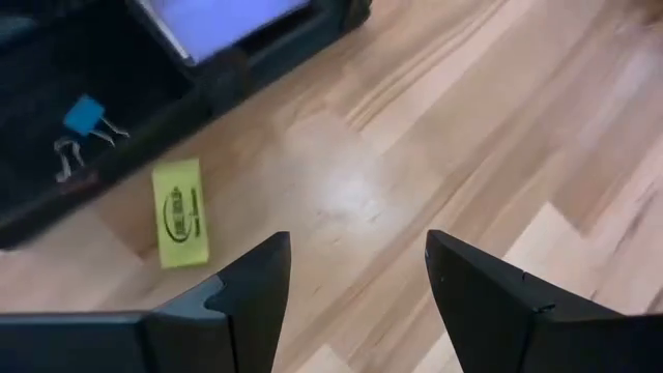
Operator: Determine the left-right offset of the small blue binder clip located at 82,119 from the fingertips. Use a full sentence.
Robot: The side-to-side move that centers the gripper on the small blue binder clip located at 82,119 is 125 mm left.
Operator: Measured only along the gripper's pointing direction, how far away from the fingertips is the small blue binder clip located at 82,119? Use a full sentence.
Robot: Ignoring sideways offset, the small blue binder clip located at 82,119 is ahead of the fingertips along the gripper's axis by 56 mm.
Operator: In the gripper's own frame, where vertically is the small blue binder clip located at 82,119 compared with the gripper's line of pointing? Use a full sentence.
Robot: Aligning the fingers with the small blue binder clip located at 82,119, as seen in the wrist camera, takes a vertical move of 34 mm up.
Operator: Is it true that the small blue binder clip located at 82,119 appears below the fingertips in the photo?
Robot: No.
